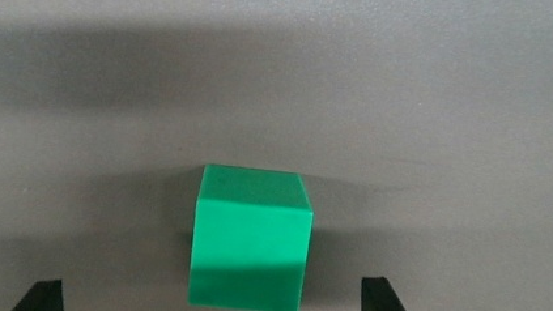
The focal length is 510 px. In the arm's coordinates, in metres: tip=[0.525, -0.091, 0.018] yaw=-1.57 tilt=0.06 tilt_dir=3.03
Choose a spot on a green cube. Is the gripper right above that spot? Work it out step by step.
Green cube: at (250, 237)
Spot straight below the gripper: (216, 259)
Offset right in the picture ≈ 0.013 m
Offset up in the picture ≈ 0.026 m
Picture right, in the arm's axes = (cos(yaw), sin(yaw)) = (cos(-1.57), sin(-1.57)) = (0.001, -1.000)
Picture up, in the arm's axes = (-sin(yaw), cos(yaw)) = (1.000, 0.001)
Move = offset right × picture right + offset up × picture up = 0.013 × (0.001, -1.000) + 0.026 × (1.000, 0.001) = (0.026, -0.013) m
New position = tip + move = (0.525, -0.091) + (0.026, -0.013) = (0.551, -0.104) m
Distance to move = √(0.026² + (-0.013)²) = 0.029 m
Lined up (within 0.02 m)? 0.029 ≥ 0.02, so no
